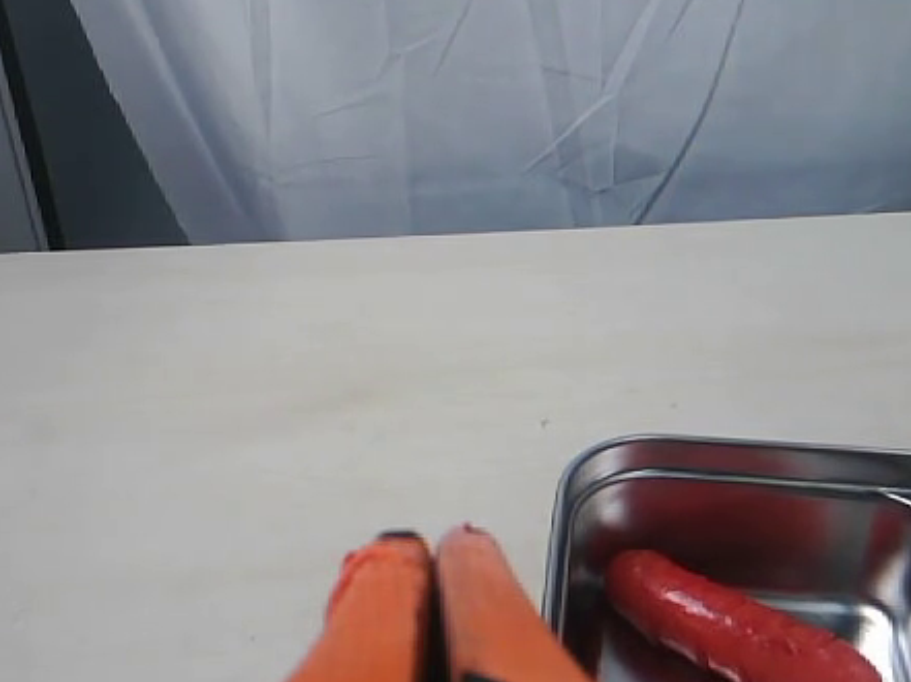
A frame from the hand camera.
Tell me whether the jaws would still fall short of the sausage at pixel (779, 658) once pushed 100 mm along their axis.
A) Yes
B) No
A
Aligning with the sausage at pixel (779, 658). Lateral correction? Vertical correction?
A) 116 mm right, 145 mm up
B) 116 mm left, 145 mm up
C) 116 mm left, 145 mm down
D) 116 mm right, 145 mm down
D
